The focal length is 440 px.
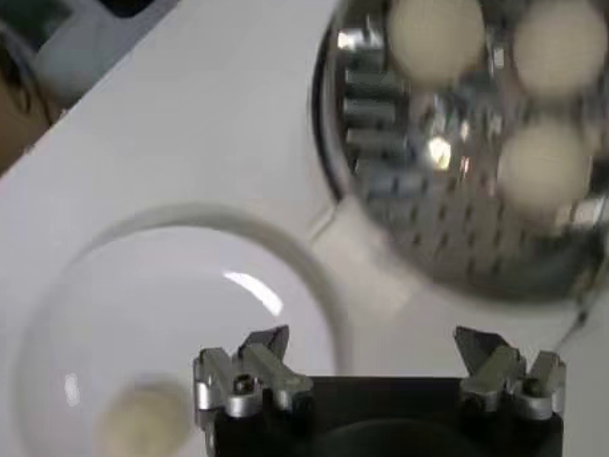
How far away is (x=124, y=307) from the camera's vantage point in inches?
18.47

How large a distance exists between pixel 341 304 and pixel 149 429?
237 mm

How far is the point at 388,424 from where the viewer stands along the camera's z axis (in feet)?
0.438

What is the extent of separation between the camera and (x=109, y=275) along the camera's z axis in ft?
1.509

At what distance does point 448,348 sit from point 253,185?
29.8 centimetres

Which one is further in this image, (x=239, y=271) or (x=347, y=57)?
(x=239, y=271)

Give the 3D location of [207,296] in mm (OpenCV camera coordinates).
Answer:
(-102, 72, 476)

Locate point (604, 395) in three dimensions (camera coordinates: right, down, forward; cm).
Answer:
(34.1, 19.0, 45.7)

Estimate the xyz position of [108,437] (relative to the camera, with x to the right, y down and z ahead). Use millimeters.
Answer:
(-198, 213, 465)

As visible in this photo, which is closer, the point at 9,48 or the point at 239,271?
the point at 239,271

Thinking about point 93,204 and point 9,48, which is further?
point 9,48

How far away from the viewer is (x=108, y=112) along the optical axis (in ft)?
1.524

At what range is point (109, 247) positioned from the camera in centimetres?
45.1

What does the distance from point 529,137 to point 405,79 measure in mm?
110

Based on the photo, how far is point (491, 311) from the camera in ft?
1.689

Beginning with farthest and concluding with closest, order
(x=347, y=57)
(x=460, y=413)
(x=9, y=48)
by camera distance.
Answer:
(x=9, y=48) → (x=347, y=57) → (x=460, y=413)

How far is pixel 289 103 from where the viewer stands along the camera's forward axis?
480mm

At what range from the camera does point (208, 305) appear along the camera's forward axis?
0.478 m

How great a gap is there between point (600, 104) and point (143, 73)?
437 mm

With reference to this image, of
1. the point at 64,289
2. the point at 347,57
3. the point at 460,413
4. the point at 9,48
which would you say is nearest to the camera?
the point at 460,413

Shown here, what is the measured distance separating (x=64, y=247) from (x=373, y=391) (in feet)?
1.345

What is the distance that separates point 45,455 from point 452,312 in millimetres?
461

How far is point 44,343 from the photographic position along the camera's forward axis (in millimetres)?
462
